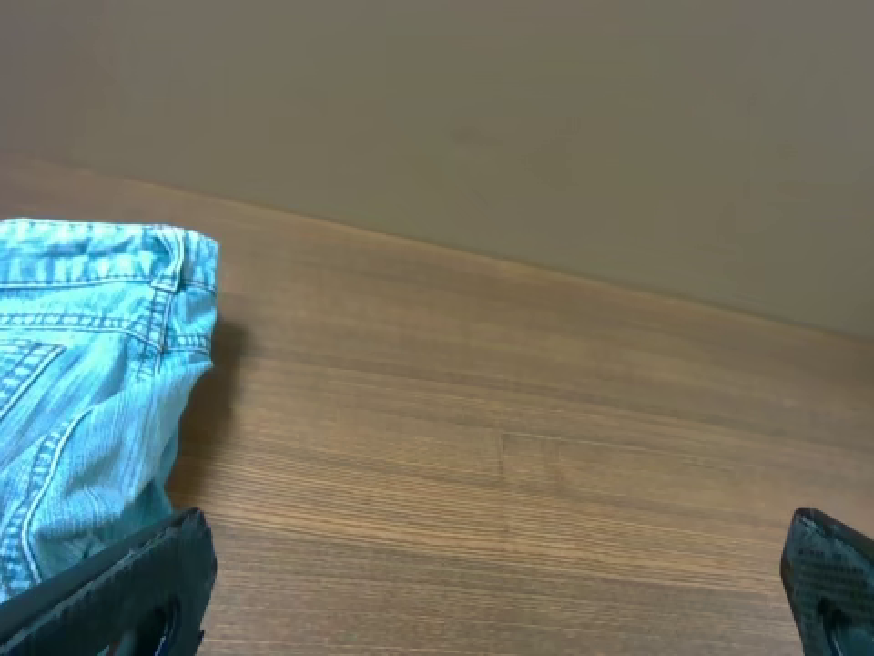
how much do we shift the wrist sideways to center the fingers on the shorts at pixel (x=57, y=401)
Answer in cm.

19.5 left

How far past the fingertips, in the pointing direction, is the shorts at pixel (x=57, y=401) (cm)?

14.5

